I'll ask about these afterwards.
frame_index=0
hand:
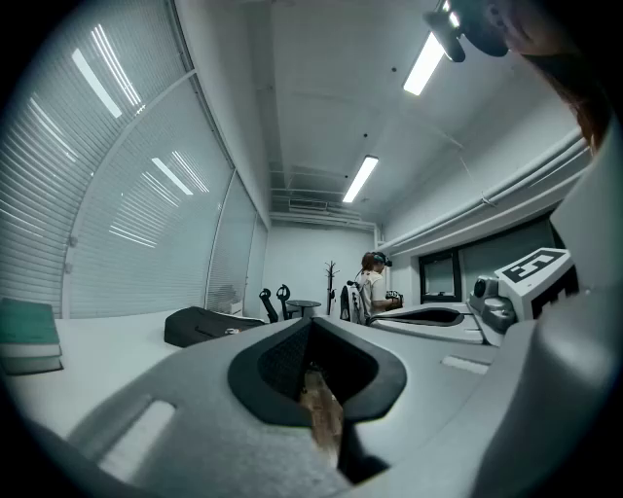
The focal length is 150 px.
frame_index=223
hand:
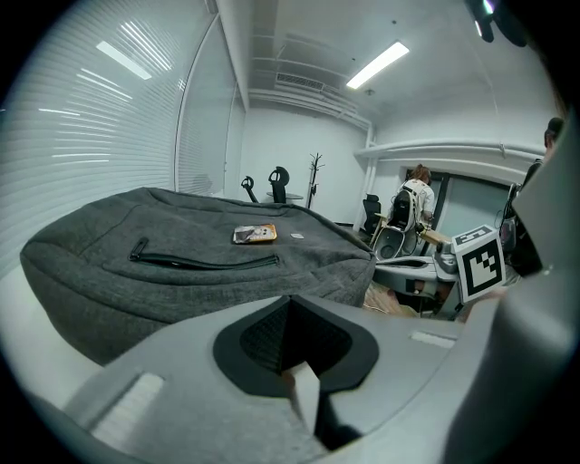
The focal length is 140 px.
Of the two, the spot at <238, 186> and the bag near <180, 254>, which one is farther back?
the spot at <238, 186>

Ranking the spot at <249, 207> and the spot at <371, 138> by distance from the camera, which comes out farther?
the spot at <371, 138>

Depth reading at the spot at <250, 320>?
0.07 m

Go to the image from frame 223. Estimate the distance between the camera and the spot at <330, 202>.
3.33 m

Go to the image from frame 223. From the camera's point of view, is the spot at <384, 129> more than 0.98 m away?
yep

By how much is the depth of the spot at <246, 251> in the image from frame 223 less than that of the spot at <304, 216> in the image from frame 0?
3.37 m

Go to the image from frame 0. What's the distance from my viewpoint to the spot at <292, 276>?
3.52 m

